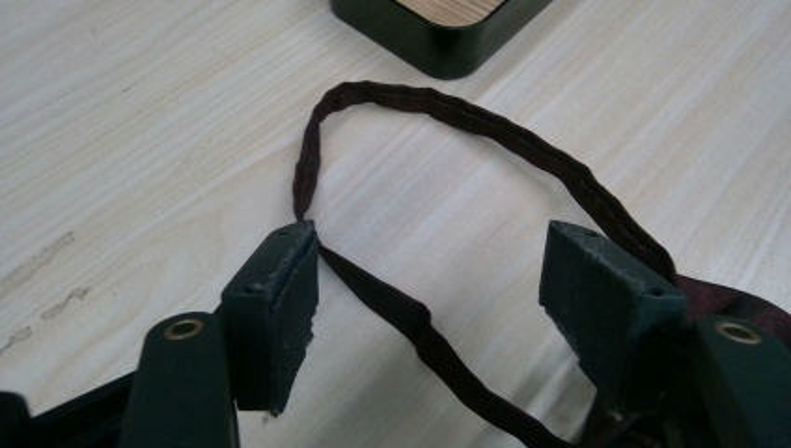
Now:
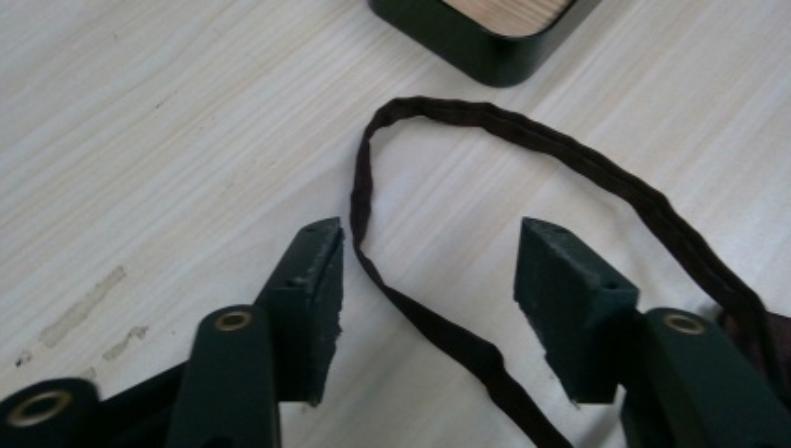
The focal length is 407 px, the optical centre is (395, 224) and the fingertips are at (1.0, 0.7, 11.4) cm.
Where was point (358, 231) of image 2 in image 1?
[302, 200]
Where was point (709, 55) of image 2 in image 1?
[639, 56]
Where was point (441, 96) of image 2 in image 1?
[387, 81]
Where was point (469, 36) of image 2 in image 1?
[417, 31]
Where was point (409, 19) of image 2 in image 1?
[366, 21]
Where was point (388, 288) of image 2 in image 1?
[329, 253]
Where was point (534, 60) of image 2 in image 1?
[477, 55]
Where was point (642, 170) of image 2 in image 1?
[576, 153]
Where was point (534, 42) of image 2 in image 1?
[474, 35]
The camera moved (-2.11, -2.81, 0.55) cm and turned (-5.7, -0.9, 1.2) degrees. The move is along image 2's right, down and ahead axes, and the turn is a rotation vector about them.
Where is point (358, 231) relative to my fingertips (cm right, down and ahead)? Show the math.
Same point in image 1: (302, 200)
Lens distortion: small
Corrected for the turn = (302, 200) rotated by (5.7, 0.9, -1.2) degrees = (307, 161)
Shift in y = 161 - 231 = -70 px
Pixels from centre = 161 - 224 = -63 px
Depth = (focal length * move down - pixels from centre * move ahead) / shift = (407 * (-2.81) - (-63) * 0.55) / (-70) = (-1143.67 - (-34.65)) / (-70) = -1109.02 / (-70) = 15.8 cm
Right of the camera = (x - centre x) * depth / focal length = (358 - 395) * 15.8 / 407 = -1.4 cm
Down from the camera = (y - centre y) * depth / focal length = (231 - 224) * 15.8 / 407 = 0.3 cm
From the fingertips = (right, down, depth) - fingertips = (-1.4, 0.3, 15.8) - (1.0, 0.7, 11.4) = (-2.4, -0.4, 4.4) cm
If I closed now, would that point be between the fingertips? no
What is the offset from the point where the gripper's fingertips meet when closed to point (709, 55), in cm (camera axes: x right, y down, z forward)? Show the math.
Same point in image 1: (639, 56)
Lens distortion: small
Corrected for the turn = (639, 56) rotated by (5.7, 0.9, -1.2) degrees = (656, -1)
Shift in y = -1 - 55 = -56 px
Pixels from centre = -1 - 224 = -225 px
Depth = (focal length * move down - pixels from centre * move ahead) / shift = (407 * (-2.81) - (-225) * 0.55) / (-56) = (-1143.67 - (-123.75)) / (-56) = -1019.92 / (-56) = 18.2 cm
Right of the camera ~ 14.2 cm
Down from the camera ~ -7.7 cm
From the fingertips = (right, down, depth) - fingertips = (14.2, -7.7, 18.2) - (1.0, 0.7, 11.4) = (13.2, -8.4, 6.8) cm
If I closed now, would that point be between the fingertips? no
